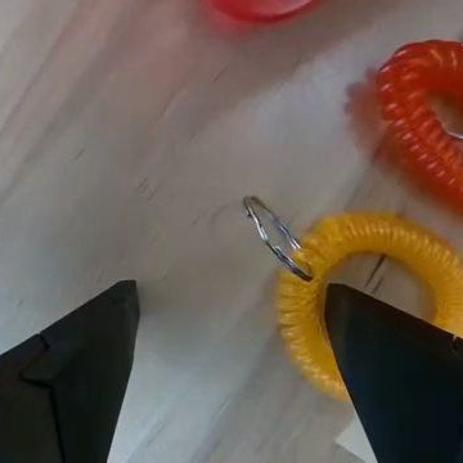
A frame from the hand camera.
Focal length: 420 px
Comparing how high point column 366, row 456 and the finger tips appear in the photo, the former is lower.
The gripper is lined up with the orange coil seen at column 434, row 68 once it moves 4.5cm right and 5.9cm up.
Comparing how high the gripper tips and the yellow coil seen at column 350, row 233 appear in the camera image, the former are lower.
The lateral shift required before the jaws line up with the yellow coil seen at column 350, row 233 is 2.9cm right.
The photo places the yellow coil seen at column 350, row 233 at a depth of 10.2cm.
